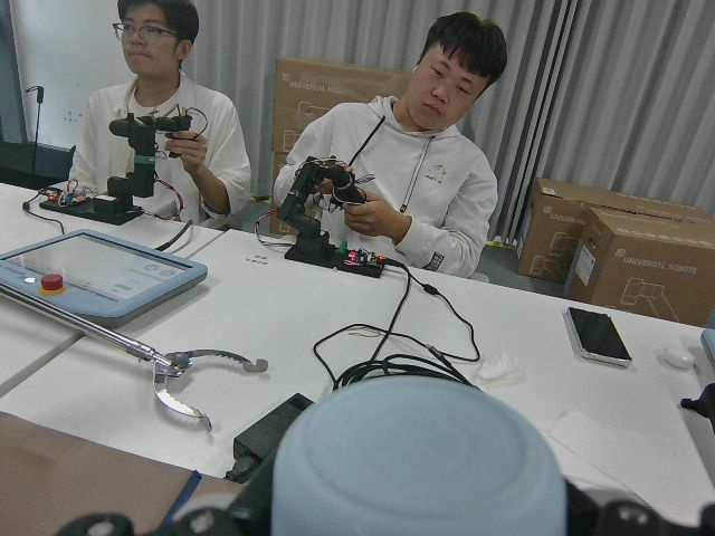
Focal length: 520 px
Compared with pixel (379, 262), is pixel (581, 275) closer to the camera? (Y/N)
N
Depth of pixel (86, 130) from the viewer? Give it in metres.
~1.48 m
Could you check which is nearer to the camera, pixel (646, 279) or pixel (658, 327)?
pixel (658, 327)
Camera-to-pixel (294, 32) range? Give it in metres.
~3.05 m
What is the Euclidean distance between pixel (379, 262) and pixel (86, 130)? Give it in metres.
~1.00 m
